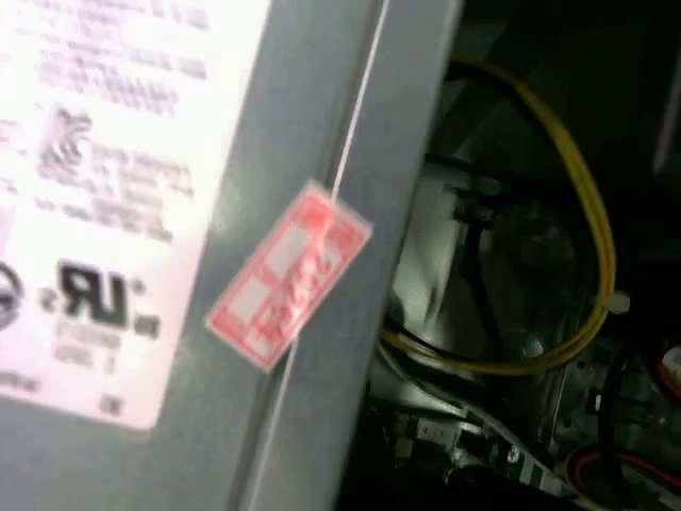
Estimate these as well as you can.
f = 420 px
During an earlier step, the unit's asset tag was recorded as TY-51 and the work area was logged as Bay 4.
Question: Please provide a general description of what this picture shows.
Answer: The picture shows a grey metal casing bearing a white printed label and a small sticker, beside a dark interior containing cables and electronic components.

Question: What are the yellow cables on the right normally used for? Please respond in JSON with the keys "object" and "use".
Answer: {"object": "yellow cables", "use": "carrying electricity between components"}

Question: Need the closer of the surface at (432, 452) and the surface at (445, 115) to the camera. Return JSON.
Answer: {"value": "surface at (445, 115)"}

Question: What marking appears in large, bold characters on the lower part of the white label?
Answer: A large, bold mark resembling a reversed letter R beside the letter U is printed there.

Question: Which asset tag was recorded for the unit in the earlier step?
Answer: Asset tag TY-51.

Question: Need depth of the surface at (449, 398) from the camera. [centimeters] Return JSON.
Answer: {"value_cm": 17.3}

